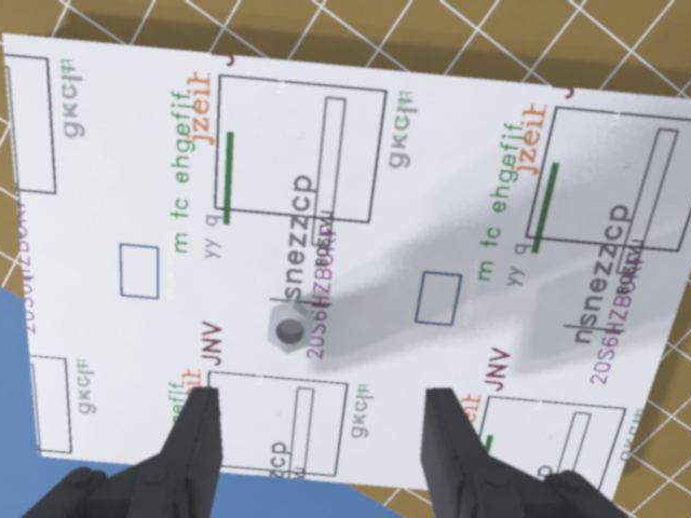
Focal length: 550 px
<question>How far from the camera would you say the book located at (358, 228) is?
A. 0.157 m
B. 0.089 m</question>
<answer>A.</answer>
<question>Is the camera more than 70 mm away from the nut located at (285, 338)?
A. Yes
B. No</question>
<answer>A.</answer>
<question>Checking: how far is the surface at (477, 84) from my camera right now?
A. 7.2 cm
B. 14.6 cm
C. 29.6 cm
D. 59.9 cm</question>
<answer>B.</answer>
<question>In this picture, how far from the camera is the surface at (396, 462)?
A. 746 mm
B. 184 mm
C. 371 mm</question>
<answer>B.</answer>
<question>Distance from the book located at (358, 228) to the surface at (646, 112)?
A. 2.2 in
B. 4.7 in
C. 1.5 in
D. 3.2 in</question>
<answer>D.</answer>
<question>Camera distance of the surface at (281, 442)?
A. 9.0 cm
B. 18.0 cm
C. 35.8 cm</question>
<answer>B.</answer>
